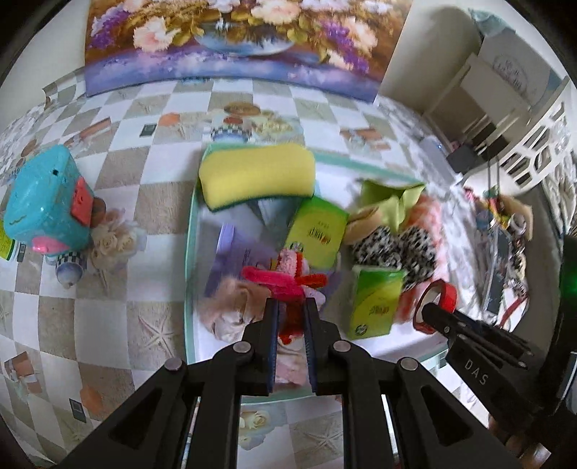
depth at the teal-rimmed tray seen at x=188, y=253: 160mm
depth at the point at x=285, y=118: 280mm
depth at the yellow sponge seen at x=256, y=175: 163mm
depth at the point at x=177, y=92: 254mm
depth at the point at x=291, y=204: 201mm
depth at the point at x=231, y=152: 187mm
